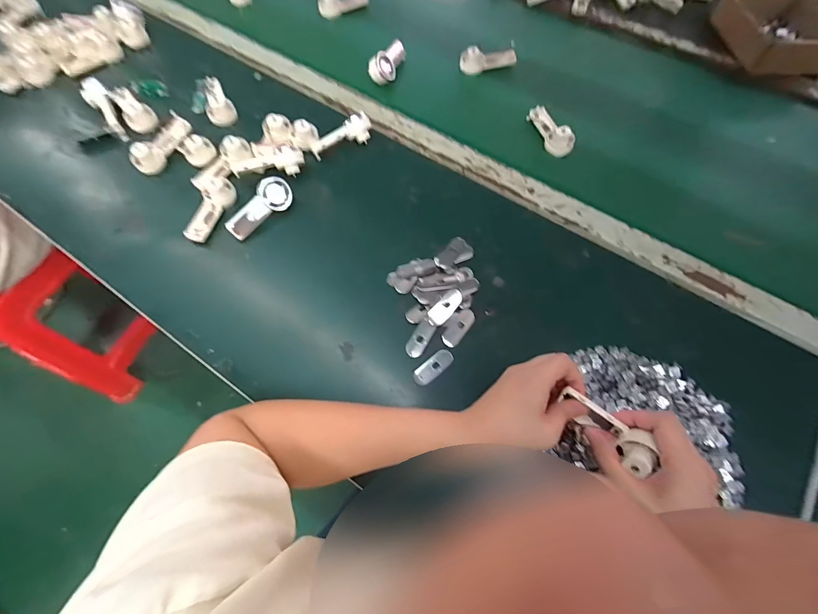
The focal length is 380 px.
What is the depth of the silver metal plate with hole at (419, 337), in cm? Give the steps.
Opposite edges: (429, 322), (409, 356)
Physical size ≈ 4.6 cm
Size in pixels = √((429 - 409)² + (356 - 322)²) = 39 px
Depth = focal length × physical size / size in pixels = 380 × 4.6 / 39 = 44.8 cm
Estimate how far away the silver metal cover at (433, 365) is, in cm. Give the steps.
Opposite edges: (415, 382), (451, 352)
Physical size ≈ 5.2 cm
Size in pixels = √((451 - 415)² + (382 - 352)²) = 47 px
Depth = focal length × physical size / size in pixels = 380 × 5.2 / 47 = 42.0 cm
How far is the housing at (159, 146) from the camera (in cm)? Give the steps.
Opposite edges: (136, 168), (185, 119)
Physical size ≈ 9.9 cm
Size in pixels = √((185 - 136)² + (168 - 119)²) = 69 px
Depth = focal length × physical size / size in pixels = 380 × 9.9 / 69 = 54.5 cm
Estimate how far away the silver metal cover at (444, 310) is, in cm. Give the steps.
Opposite edges: (460, 291), (429, 323)
Physical size ≈ 5.2 cm
Size in pixels = √((460 - 429)² + (323 - 291)²) = 45 px
Depth = focal length × physical size / size in pixels = 380 × 5.2 / 45 = 43.9 cm
